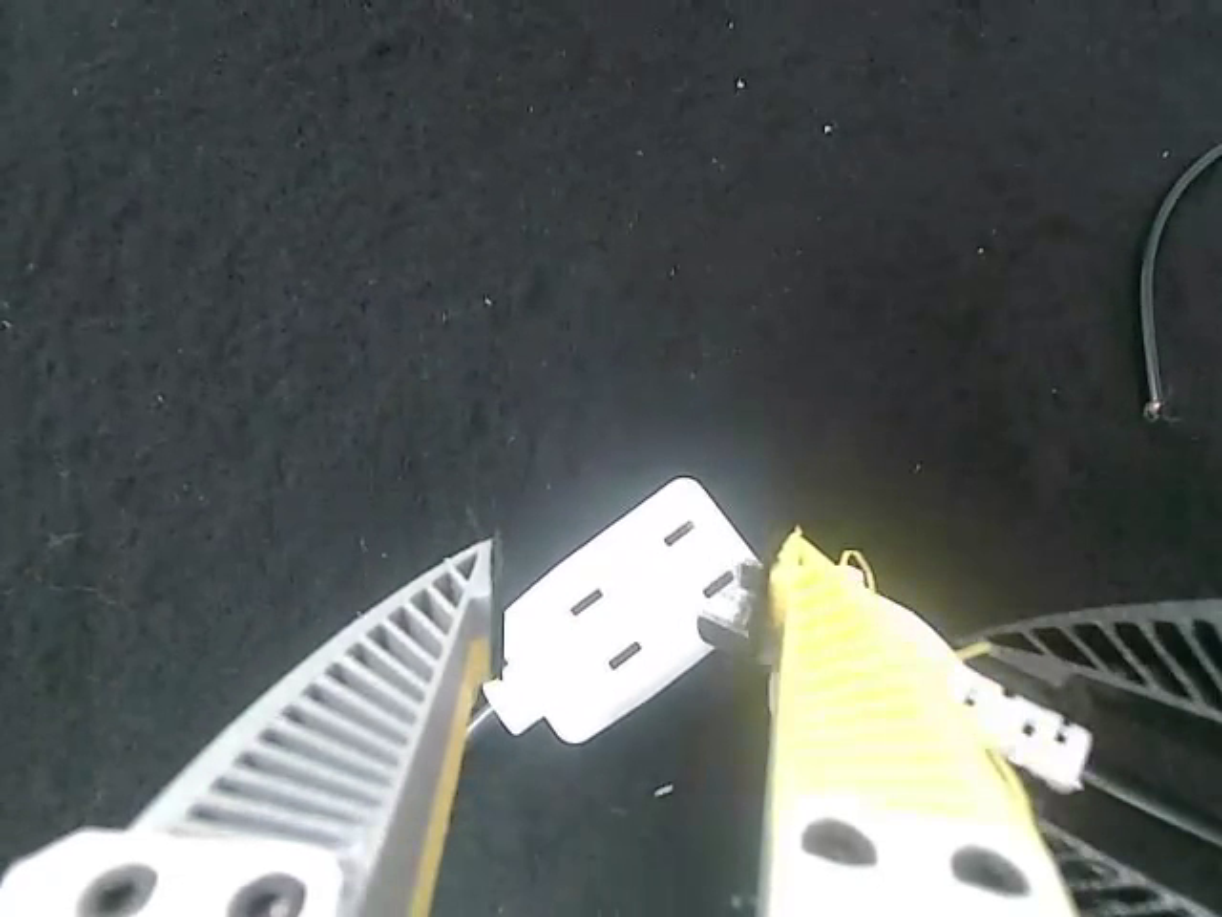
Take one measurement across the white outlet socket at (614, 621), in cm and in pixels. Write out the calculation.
True size ~ 3.1 cm
Edge pixels: (567, 556), (664, 688)
Size in pixels = sqrt((664 - 567)**2 + (688 - 556)**2) = 164 px
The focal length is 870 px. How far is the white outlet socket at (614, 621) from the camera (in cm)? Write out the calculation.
Depth = focal length * true size / size in pixels = 870 * 3.1 / 164 = 16.4 cm
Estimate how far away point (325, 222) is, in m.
0.202
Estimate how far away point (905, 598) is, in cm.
18.1
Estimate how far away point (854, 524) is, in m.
0.186
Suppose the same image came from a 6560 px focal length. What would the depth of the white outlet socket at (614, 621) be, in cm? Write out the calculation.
Depth = focal length * true size / size in pixels = 6560 * 3.1 / 164 = 124.0 cm
